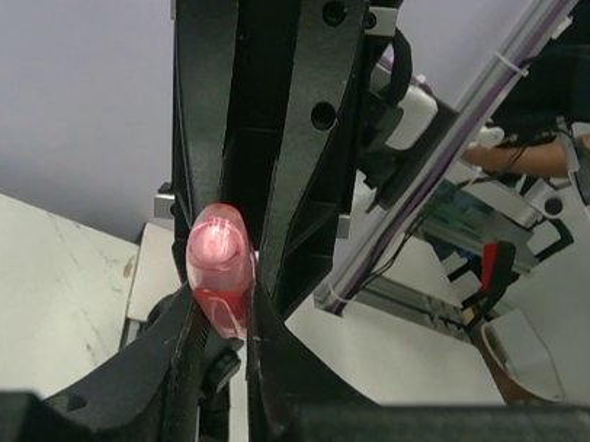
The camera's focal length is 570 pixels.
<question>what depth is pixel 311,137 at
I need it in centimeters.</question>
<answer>17.8 cm, roughly.</answer>
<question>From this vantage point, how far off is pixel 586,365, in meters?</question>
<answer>2.434 m, roughly.</answer>
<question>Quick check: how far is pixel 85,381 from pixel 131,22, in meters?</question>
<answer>It's about 0.640 m.</answer>
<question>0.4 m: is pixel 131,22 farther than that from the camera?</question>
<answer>yes</answer>
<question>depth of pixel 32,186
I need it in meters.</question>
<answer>Close to 0.740 m.</answer>
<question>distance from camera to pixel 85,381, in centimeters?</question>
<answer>Around 8.3 cm.</answer>
